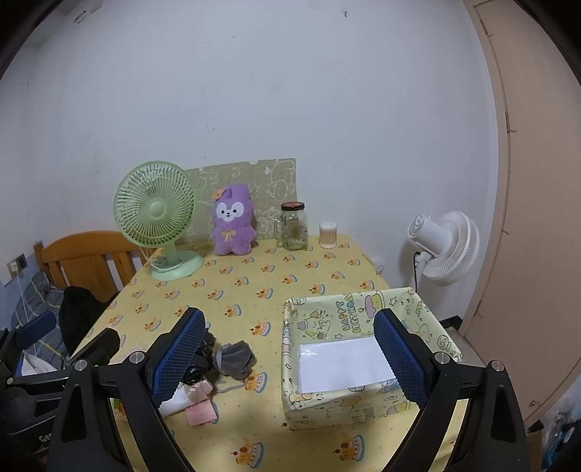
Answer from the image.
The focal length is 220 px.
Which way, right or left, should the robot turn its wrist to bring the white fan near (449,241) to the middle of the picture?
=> right
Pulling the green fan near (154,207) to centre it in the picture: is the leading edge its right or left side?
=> right
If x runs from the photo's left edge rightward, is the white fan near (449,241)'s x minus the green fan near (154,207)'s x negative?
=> no
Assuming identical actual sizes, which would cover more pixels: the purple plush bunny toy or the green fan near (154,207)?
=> the green fan
